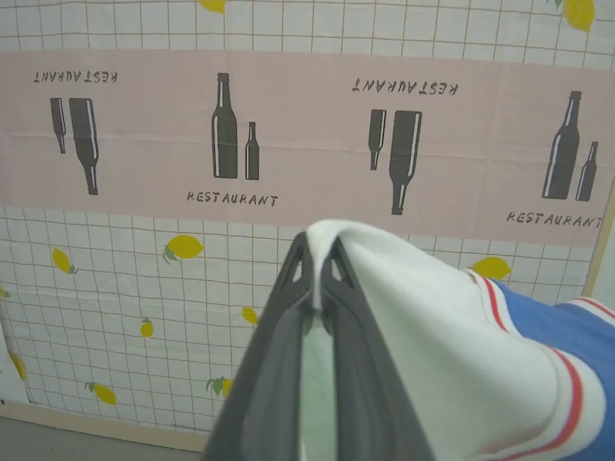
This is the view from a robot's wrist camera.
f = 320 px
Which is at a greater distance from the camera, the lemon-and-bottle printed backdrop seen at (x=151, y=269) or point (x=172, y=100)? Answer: The lemon-and-bottle printed backdrop seen at (x=151, y=269)
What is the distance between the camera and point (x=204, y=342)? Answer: Approximately 679 millimetres
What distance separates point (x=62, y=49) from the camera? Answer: Approximately 523 millimetres
